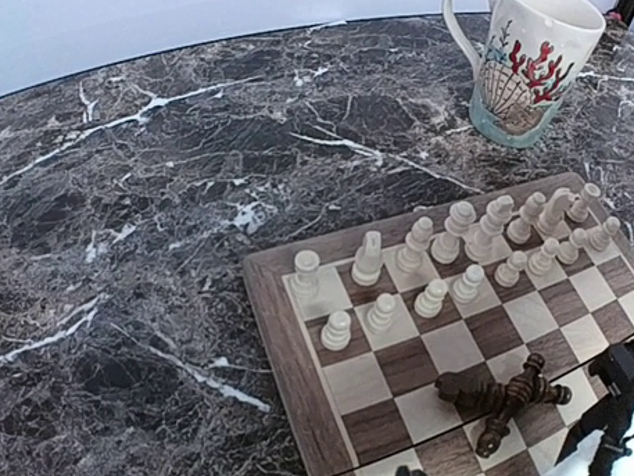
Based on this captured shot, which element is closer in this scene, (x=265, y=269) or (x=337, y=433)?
(x=337, y=433)

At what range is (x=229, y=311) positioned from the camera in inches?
11.78

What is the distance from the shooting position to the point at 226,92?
16.79 inches

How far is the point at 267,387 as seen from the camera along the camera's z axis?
0.271 m

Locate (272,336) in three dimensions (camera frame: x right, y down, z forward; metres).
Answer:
(-0.025, 0.055, 0.264)

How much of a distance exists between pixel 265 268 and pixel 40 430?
6.91 inches

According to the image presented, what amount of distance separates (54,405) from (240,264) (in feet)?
0.509

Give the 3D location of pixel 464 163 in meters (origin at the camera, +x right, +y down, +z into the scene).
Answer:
(0.126, -0.064, 0.393)

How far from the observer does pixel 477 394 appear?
9.29 inches

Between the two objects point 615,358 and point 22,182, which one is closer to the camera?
point 615,358

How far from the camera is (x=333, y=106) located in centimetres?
42.3

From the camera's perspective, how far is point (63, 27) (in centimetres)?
41.8

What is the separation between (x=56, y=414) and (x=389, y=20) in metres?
0.529

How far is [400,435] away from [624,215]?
0.999 ft

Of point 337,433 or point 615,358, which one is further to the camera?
point 337,433

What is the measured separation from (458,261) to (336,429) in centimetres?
13.6

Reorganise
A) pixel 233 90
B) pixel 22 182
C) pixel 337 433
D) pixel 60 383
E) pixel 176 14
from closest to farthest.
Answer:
pixel 337 433
pixel 60 383
pixel 22 182
pixel 233 90
pixel 176 14

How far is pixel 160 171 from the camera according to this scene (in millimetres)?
365

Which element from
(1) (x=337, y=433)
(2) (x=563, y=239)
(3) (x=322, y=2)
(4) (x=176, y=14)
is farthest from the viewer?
(3) (x=322, y=2)

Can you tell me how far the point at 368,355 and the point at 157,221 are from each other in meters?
0.182

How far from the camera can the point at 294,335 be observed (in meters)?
0.266

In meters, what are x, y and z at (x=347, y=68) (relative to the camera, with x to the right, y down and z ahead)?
(0.031, -0.171, 0.461)

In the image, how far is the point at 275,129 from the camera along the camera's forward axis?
1.313ft
